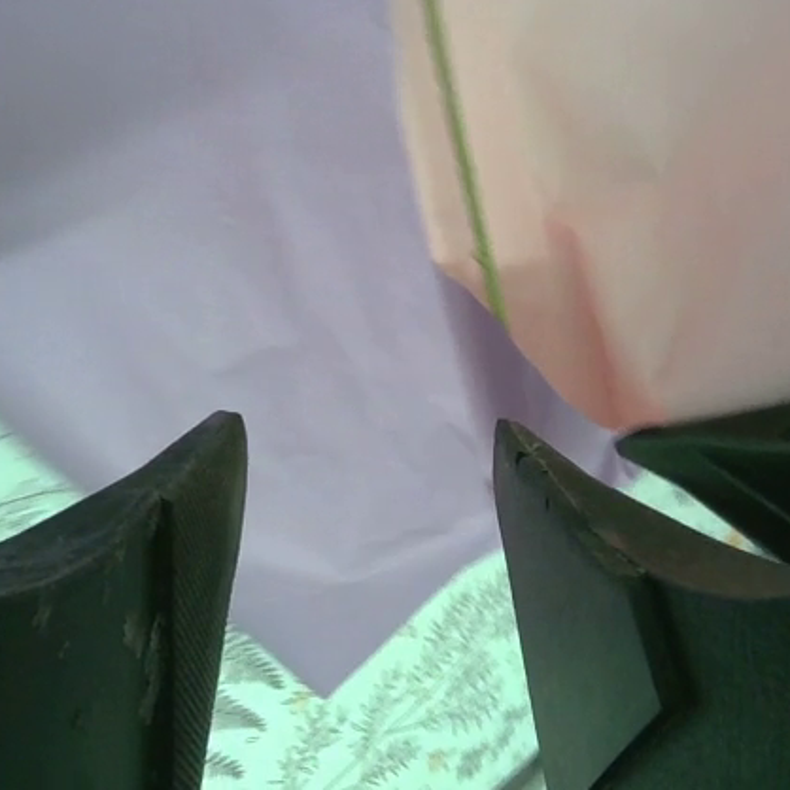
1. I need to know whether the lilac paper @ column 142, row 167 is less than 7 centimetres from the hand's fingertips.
no
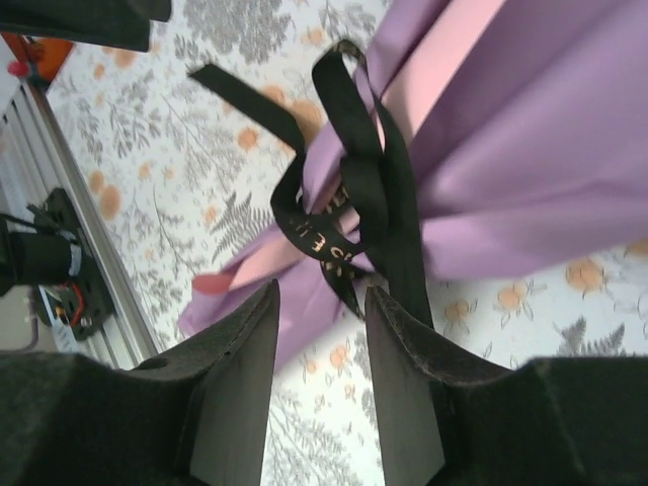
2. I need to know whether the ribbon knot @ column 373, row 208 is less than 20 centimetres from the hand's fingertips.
yes
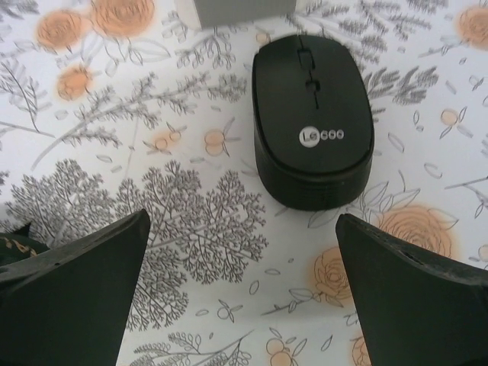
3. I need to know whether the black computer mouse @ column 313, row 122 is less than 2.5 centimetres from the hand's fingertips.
no
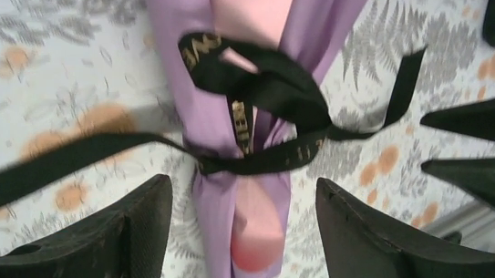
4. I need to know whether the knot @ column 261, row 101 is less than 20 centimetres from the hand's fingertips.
yes
